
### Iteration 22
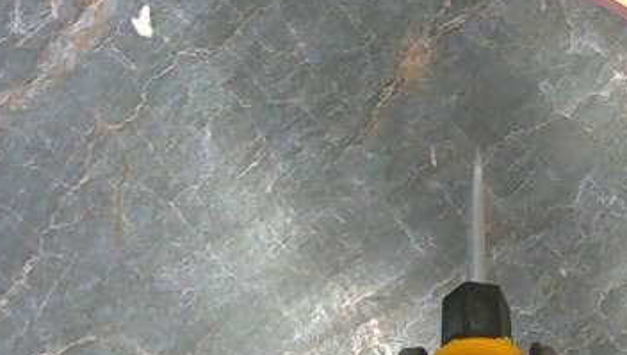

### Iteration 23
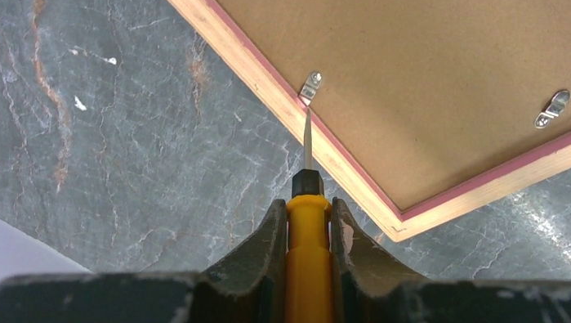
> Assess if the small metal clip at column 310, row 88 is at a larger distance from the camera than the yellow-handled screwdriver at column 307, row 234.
Yep.
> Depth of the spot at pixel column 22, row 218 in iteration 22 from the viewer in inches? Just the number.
12.3
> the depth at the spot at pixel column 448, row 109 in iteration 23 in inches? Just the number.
7.5
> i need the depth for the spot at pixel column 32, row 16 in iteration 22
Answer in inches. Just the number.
11.9
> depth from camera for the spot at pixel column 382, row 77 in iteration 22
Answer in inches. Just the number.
11.7
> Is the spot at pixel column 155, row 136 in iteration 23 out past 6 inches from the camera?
Yep.
